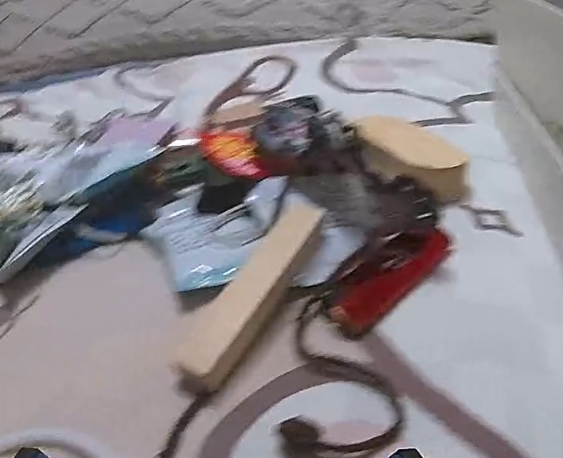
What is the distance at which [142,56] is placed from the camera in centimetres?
72.1

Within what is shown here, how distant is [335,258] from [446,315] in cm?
5.6

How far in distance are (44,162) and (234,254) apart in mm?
187

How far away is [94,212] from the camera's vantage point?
28.1 cm

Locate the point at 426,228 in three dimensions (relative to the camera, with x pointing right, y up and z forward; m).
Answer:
(0.067, 0.002, 0.221)

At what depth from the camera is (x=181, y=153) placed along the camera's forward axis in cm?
33.1

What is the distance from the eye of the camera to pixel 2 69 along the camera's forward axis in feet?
2.420

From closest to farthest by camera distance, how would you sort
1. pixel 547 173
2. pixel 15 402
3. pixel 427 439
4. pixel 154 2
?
pixel 427 439 < pixel 15 402 < pixel 547 173 < pixel 154 2

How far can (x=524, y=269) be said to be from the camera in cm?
21.9

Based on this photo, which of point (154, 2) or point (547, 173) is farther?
point (154, 2)

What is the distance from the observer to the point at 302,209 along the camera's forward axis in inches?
8.93

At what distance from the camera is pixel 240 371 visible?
0.587ft

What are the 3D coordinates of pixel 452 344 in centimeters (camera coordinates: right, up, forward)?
(6.7, -4.2, 18.0)

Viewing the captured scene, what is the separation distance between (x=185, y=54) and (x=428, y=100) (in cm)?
43.2

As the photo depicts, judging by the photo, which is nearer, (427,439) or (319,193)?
(427,439)

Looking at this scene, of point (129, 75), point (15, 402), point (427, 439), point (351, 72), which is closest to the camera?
point (427, 439)

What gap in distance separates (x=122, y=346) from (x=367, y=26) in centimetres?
65.6

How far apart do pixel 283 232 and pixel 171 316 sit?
62 mm

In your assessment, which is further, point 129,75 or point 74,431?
point 129,75

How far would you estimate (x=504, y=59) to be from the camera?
0.338 m

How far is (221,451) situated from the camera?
0.149 m

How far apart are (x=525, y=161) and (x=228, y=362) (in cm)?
23.1

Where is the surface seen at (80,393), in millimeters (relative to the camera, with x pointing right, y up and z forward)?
(-80, -64, 175)
